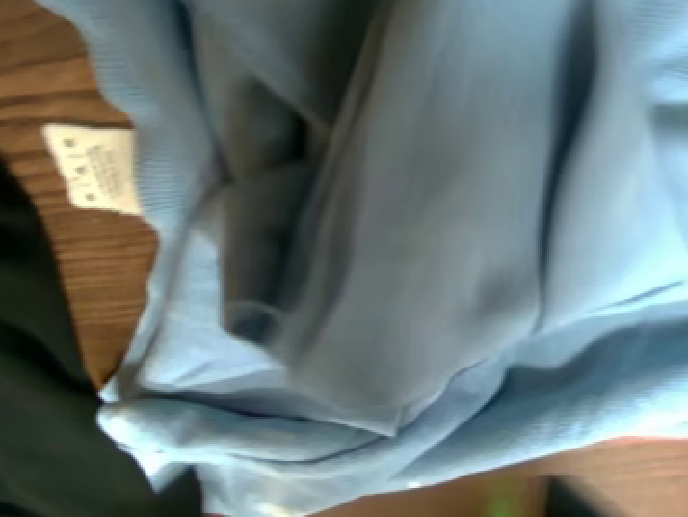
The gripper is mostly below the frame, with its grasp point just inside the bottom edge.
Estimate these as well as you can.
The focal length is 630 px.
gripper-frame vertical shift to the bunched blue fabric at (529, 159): Up by 43 mm
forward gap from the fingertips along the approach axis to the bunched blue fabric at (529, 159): 35 mm
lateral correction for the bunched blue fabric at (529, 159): Right
